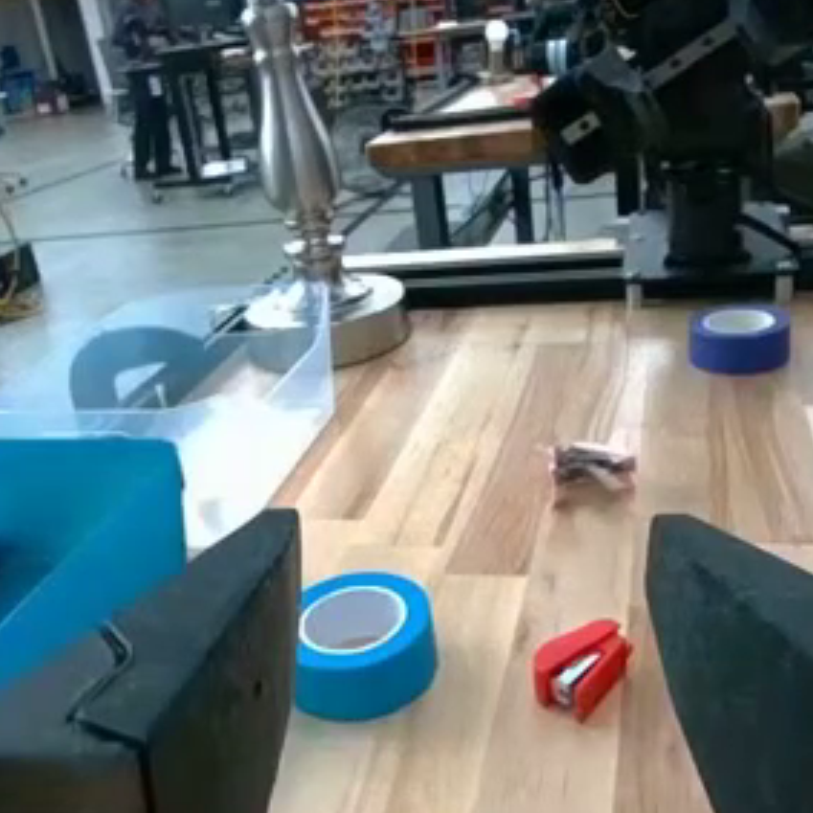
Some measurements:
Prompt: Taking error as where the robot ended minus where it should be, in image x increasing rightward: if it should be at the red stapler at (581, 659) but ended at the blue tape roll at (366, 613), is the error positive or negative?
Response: negative

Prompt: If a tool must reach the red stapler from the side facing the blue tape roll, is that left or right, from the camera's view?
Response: left

